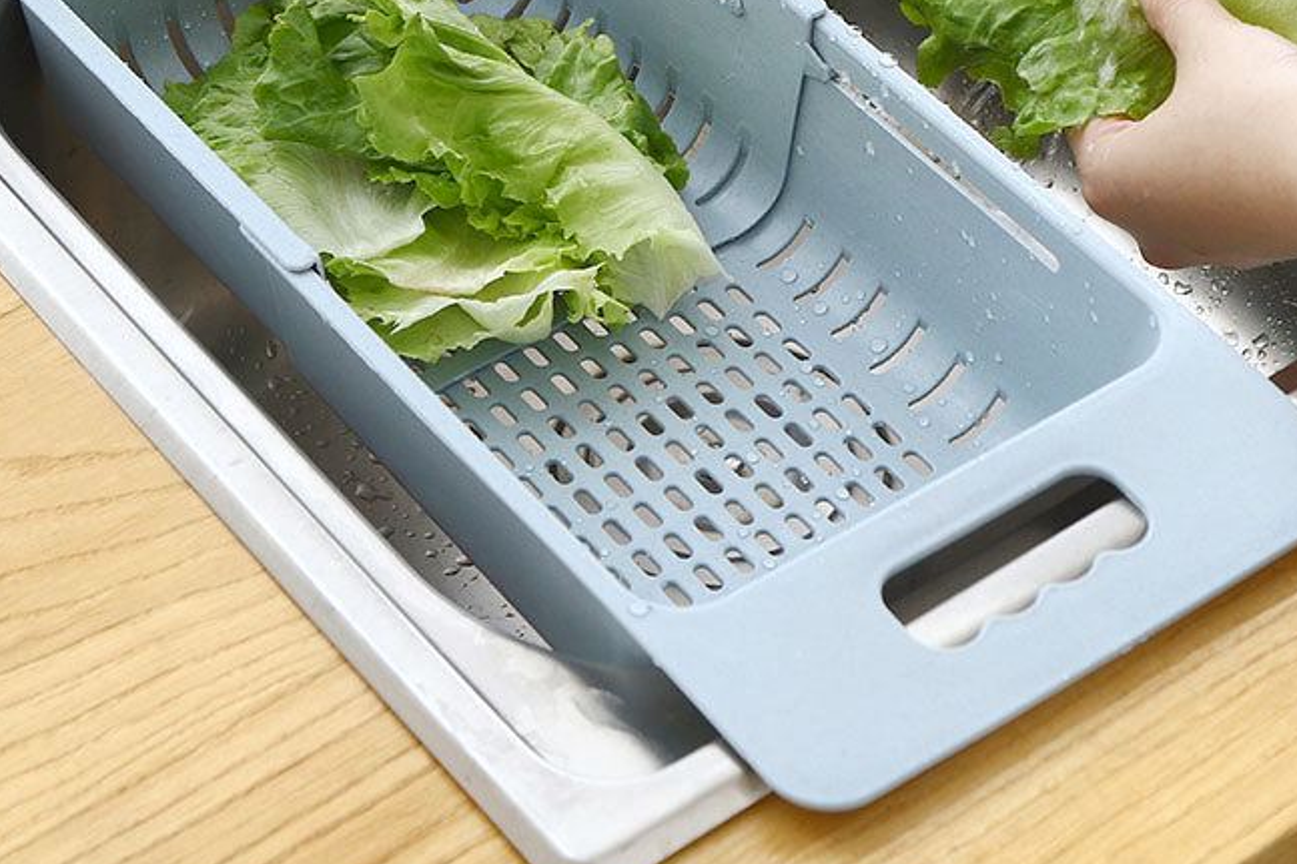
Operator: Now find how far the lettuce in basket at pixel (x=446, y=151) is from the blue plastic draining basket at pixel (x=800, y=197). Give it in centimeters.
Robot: 11.9 centimeters
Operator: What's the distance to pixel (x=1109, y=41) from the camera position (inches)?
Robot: 41.7 inches
